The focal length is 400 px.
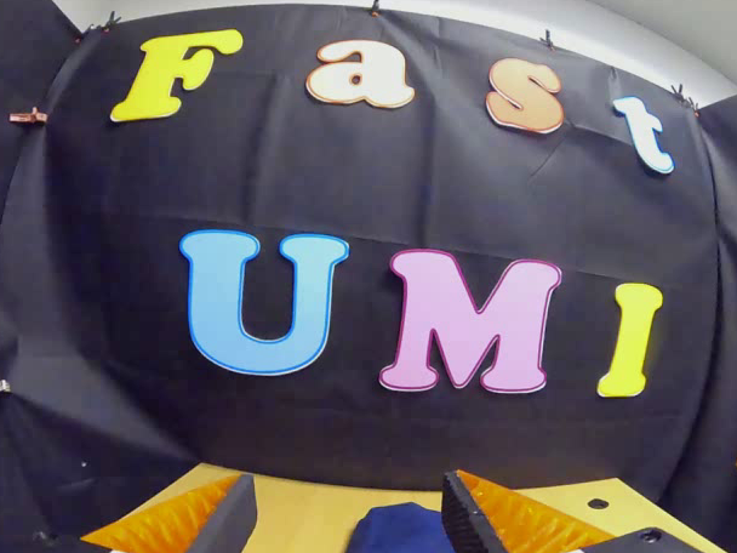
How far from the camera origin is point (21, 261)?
617 mm

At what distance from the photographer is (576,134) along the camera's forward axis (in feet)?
2.54

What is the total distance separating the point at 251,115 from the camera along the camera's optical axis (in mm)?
746

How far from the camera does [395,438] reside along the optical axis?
0.77 meters

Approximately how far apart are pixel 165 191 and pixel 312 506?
2.850ft

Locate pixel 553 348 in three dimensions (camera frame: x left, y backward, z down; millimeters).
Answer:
(-395, -745, 168)

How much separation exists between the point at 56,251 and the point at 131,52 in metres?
0.62

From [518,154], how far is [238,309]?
70.1 cm

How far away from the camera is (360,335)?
751 millimetres

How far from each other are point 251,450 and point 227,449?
66 mm

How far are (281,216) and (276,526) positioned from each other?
0.73 m

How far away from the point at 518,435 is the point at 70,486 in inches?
42.37

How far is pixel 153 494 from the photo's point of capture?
0.75 metres

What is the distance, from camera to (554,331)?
746 mm

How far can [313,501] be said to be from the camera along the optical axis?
762mm

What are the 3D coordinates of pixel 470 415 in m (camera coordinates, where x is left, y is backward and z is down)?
(-0.221, -0.755, 0.331)

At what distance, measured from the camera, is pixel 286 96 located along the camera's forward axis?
2.459 ft

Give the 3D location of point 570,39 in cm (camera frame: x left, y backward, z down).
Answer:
(-59.1, -81.1, -79.2)
